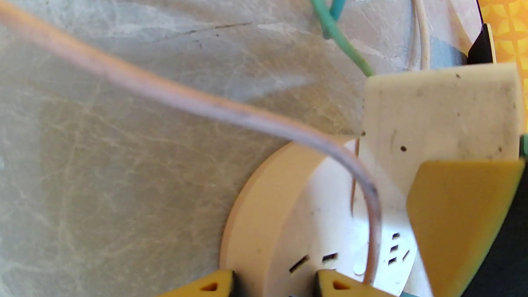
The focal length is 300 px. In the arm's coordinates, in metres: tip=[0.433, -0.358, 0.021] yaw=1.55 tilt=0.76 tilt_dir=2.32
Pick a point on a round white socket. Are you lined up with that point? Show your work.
Round white socket: at (257, 211)
Where the gripper would land, going straight down: (251, 267)
Error right in the picture: about 0.003 m
Error up in the picture: about 0.020 m
Picture right, in the arm's axes = (cos(yaw), sin(yaw)) = (cos(1.55), sin(1.55)) = (0.021, 1.000)
Picture up, in the arm's axes = (-sin(yaw), cos(yaw)) = (-1.000, 0.021)
Move = error right * picture right + error up * picture up = 0.003 * (0.021, 1.000) + 0.020 * (-1.000, 0.021) = (-0.020, 0.003) m
Goal = tip + move = (0.433, -0.358) + (-0.020, 0.003) = (0.413, -0.355) m
Distance to move = sqrt((-0.020)^2 + 0.003^2) = 0.02022 m
Lined up (within 0.02 m)? 0.02022 >= 0.02, so no
